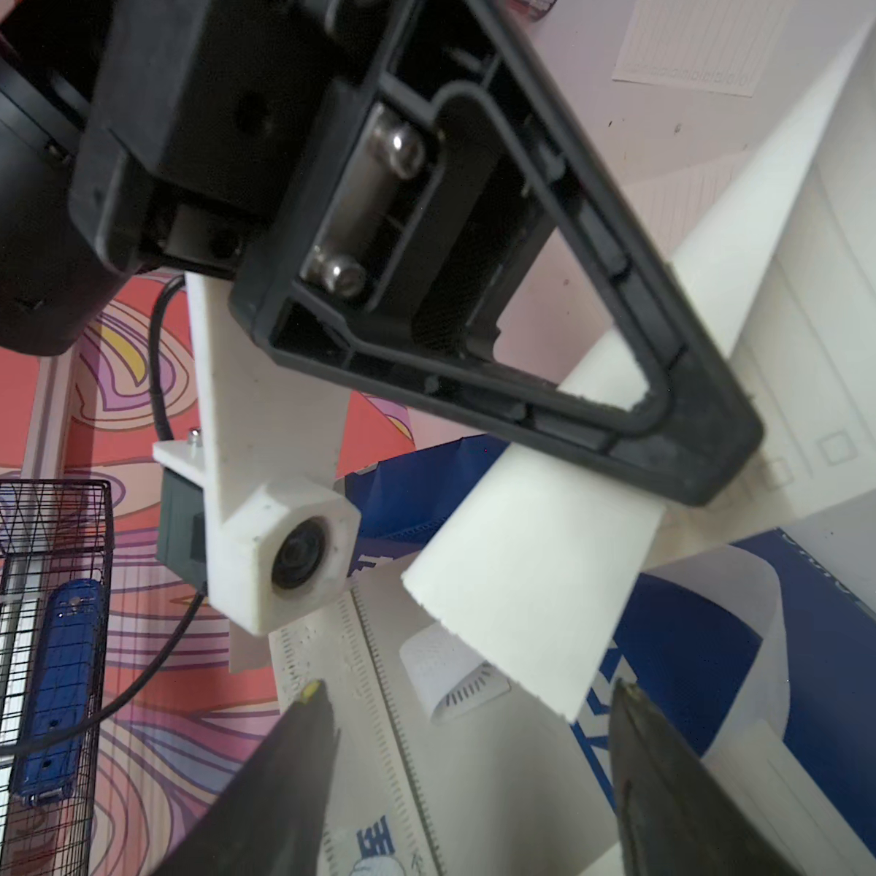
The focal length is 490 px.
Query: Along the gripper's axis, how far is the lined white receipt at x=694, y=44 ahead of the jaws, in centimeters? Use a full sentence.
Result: To be level with the lined white receipt at x=694, y=44, the gripper must still advance 34.1 centimeters.
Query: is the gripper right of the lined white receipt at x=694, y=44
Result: Nope.
